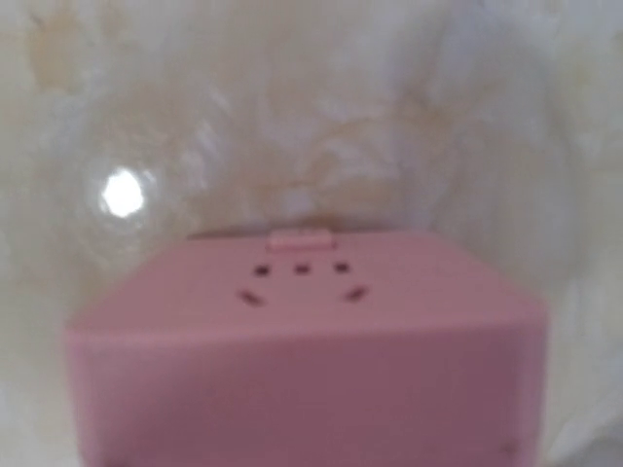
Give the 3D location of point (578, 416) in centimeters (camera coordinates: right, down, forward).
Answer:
(7.9, 5.3, 12.8)

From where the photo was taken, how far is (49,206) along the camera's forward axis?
0.368 ft

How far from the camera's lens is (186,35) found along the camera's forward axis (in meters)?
0.107

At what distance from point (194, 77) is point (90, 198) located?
38 mm

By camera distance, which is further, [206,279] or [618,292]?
[618,292]

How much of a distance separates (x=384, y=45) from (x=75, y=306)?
98 mm

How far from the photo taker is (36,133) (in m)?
0.109

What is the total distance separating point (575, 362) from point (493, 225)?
48mm

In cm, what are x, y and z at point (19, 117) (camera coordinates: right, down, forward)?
(-6.9, -2.8, 10.8)

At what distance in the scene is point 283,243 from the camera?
0.092 metres

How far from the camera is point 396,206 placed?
11.6 cm

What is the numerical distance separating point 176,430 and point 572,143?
0.373 ft

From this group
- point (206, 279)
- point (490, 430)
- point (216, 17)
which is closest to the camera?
point (490, 430)

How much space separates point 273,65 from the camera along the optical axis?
4.31 inches

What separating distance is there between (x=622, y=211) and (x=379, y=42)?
7.8cm

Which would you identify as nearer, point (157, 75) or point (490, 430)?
point (490, 430)

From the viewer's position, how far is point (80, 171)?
0.111m

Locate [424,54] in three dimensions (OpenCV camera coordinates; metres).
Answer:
(0.028, -0.042, 0.111)

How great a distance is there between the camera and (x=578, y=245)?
0.120 m

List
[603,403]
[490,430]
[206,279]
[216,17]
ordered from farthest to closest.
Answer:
[603,403]
[216,17]
[206,279]
[490,430]

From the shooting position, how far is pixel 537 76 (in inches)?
4.44

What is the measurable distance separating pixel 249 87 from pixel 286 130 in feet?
0.043

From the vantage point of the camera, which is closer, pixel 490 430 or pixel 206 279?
pixel 490 430
